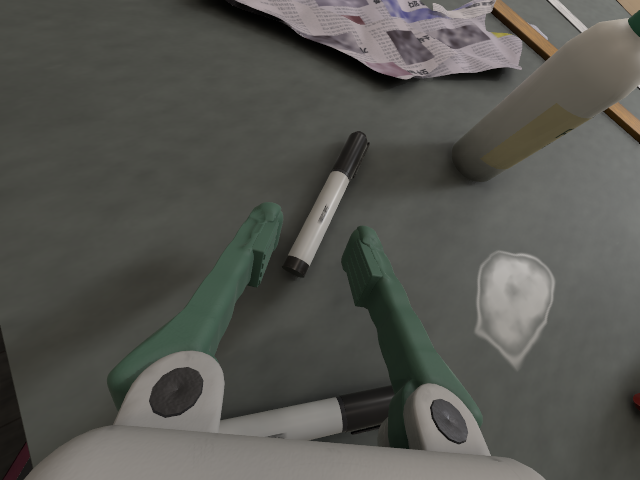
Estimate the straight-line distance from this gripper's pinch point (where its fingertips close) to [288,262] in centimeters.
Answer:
3.0

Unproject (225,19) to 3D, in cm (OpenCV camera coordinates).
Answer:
(-9.3, -21.7, 22.9)

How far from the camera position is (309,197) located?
7.44 inches

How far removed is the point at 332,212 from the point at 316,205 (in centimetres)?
1.3

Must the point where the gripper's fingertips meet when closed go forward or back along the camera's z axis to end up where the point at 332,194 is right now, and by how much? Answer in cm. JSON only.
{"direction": "forward", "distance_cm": 3.9}

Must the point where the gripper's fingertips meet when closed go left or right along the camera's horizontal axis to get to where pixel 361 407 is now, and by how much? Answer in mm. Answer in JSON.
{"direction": "right", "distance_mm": 28}

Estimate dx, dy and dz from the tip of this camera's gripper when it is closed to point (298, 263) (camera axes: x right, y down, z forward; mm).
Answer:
(-11, 17, 17)

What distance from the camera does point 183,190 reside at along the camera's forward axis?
6.59 inches

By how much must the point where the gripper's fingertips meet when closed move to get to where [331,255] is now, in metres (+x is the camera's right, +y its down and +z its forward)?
(0.012, 0.013, 0.042)

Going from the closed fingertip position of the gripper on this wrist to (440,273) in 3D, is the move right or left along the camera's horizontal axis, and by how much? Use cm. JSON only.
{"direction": "right", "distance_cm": 10.5}

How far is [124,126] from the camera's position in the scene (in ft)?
0.565

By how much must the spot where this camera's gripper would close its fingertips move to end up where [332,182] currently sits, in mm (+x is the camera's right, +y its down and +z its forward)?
(13, -43, 43)

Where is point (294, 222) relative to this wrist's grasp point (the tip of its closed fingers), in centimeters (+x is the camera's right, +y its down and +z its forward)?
(-1.6, -1.2, 4.3)

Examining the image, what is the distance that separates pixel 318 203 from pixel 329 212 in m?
0.011

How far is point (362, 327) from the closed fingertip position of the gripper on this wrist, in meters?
0.079

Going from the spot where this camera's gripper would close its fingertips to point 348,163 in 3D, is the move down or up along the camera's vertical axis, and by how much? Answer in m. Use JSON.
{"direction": "up", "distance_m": 0.060}

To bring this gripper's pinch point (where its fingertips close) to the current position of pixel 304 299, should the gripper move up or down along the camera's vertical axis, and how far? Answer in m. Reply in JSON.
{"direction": "down", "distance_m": 0.043}

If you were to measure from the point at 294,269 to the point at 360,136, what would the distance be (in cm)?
12.8

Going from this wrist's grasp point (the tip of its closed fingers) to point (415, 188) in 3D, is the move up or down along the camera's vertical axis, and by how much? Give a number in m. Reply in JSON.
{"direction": "up", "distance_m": 0.047}

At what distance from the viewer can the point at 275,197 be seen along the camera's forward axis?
18.2 cm
